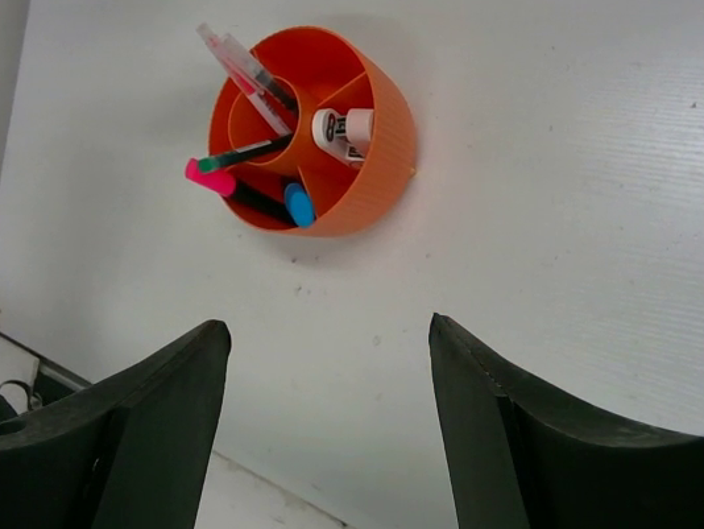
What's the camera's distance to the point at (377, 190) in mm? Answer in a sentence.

Along the camera's viewing axis, the point at (377, 190) is 370 millimeters out.

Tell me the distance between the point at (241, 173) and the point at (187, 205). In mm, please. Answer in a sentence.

Measured point to point, the point at (241, 173) and the point at (187, 205) are 173 millimeters apart.

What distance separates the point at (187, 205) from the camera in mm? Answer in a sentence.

From the lens, the point at (187, 205) is about 547 millimeters away.

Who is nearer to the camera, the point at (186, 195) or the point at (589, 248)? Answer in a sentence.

The nearer to the camera, of the point at (186, 195) and the point at (589, 248), is the point at (589, 248).

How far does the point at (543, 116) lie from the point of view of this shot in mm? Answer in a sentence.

The z-distance from the camera to the point at (543, 116) is 380 millimeters.

